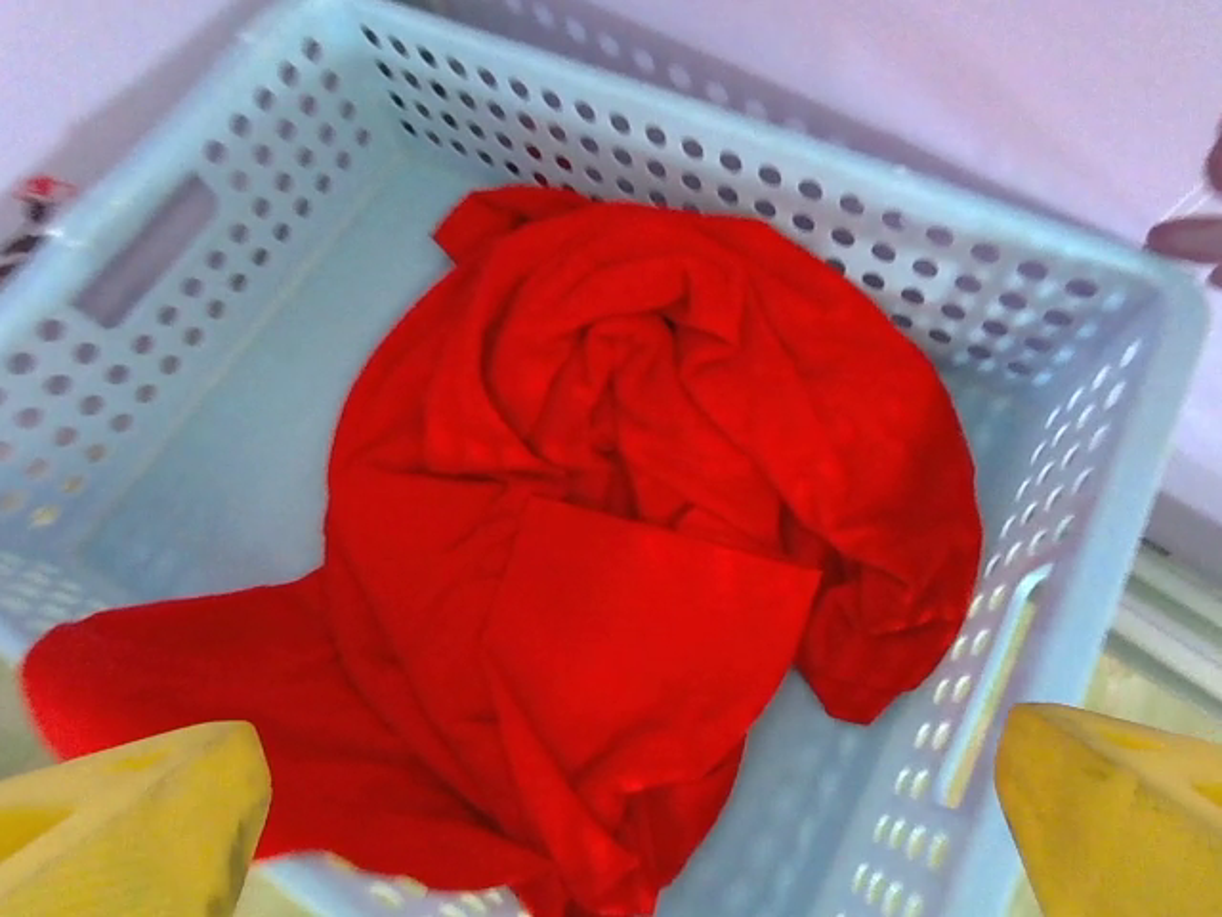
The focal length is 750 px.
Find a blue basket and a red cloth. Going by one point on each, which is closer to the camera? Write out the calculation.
Blue basket: at (197, 319), depth ≈ 30.7 cm
Red cloth: at (652, 472), depth ≈ 25.5 cm
Comparison: 25.5 < 30.7
Answer: red cloth
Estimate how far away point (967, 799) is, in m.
0.172
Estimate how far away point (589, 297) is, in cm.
24.6
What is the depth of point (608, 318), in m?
0.247
